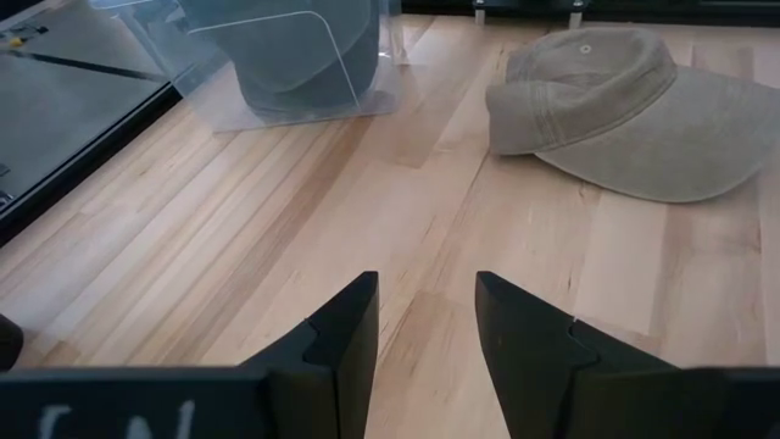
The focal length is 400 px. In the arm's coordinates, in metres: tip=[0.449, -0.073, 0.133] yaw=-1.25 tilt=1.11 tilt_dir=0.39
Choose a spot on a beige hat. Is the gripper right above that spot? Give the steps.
Beige hat: at (659, 128)
Spot straight below the gripper: (446, 432)
Error right in the picture: about 0.173 m
Error up in the picture: about 0.185 m
Picture right, in the arm's axes = (cos(yaw), sin(yaw)) = (cos(-1.25), sin(-1.25)) = (0.315, -0.949)
Picture up, in the arm's axes = (-sin(yaw), cos(yaw)) = (0.949, 0.315)
Move = error right * picture right + error up * picture up = 0.173 * (0.315, -0.949) + 0.185 * (0.949, 0.315) = (0.230, -0.106) m
Target = tip + move = (0.449, -0.073) + (0.230, -0.106) = (0.679, -0.179) m
Length of the move = sqrt(0.230^2 + (-0.106)^2) = 0.253 m
Lined up (within 0.02 m)? 0.253 >= 0.02, so no
